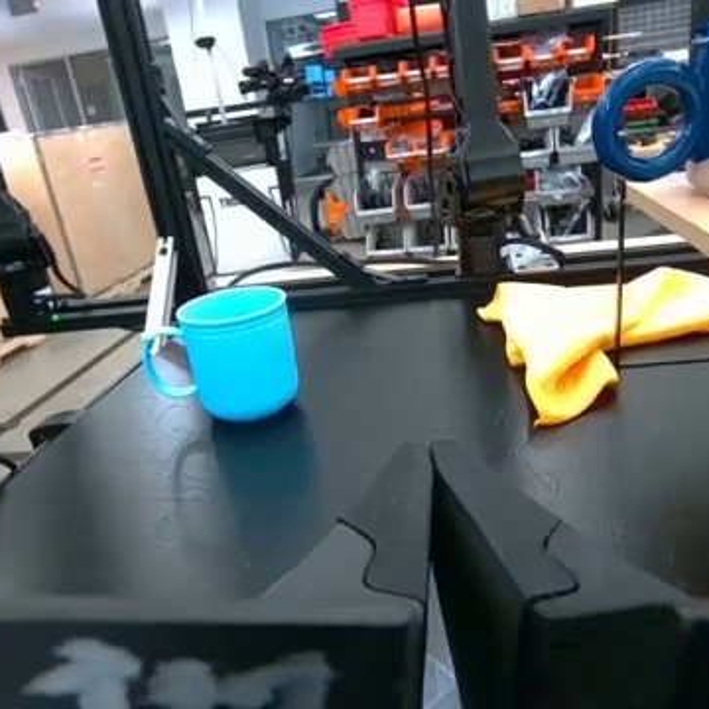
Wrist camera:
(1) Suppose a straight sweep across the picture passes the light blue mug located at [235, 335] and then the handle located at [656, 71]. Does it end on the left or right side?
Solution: right
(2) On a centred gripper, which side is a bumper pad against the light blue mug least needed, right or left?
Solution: right
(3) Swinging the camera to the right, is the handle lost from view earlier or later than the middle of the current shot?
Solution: later
